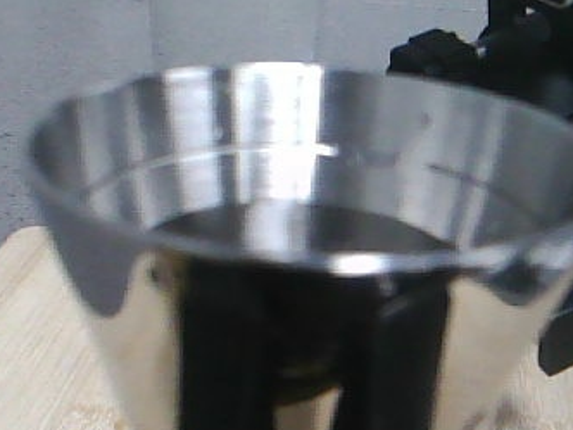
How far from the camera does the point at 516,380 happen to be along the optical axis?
10.10 inches

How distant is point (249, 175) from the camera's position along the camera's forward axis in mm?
116

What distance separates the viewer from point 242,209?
0.115 m

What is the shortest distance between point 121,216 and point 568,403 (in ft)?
0.615

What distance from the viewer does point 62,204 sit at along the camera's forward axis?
6.9cm

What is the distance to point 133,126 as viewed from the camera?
0.351ft

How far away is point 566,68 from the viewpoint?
0.256 m

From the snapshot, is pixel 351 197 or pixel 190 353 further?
pixel 351 197

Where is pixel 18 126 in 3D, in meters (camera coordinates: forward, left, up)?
(0.455, 0.142, 0.046)

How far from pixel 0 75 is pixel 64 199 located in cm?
48.7

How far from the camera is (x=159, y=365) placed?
0.221ft

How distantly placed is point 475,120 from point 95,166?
0.047 m

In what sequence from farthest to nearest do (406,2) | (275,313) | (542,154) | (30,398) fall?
(406,2), (30,398), (542,154), (275,313)

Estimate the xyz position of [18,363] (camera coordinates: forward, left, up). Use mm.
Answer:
(251, 80, -44)

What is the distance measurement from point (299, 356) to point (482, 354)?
0.054ft

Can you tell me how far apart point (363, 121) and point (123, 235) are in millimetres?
60

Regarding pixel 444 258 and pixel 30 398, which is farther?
pixel 30 398

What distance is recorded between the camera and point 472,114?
0.108m

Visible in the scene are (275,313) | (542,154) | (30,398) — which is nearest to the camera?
(275,313)

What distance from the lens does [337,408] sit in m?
0.064

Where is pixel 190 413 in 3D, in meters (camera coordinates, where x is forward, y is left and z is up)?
(0.068, 0.008, -0.016)

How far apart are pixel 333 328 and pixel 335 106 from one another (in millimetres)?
60

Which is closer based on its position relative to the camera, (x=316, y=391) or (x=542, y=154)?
(x=316, y=391)
